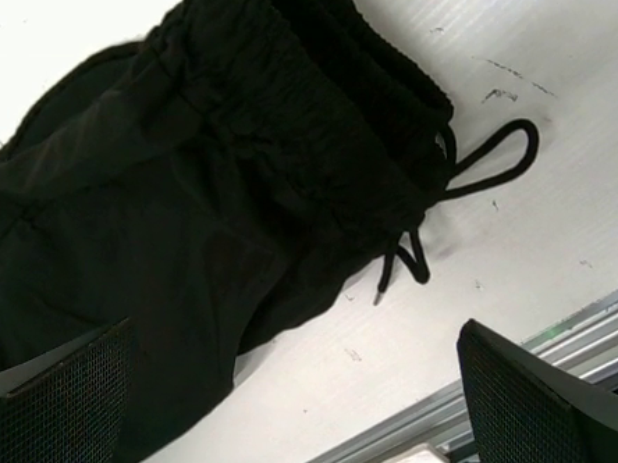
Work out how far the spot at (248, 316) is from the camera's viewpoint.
287 millimetres
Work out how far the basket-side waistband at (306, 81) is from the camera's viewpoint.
201 millimetres
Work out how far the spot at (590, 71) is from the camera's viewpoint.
232 millimetres
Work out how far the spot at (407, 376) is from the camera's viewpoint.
343 millimetres
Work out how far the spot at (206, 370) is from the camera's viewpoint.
330 millimetres
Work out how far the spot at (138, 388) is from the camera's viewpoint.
349 millimetres
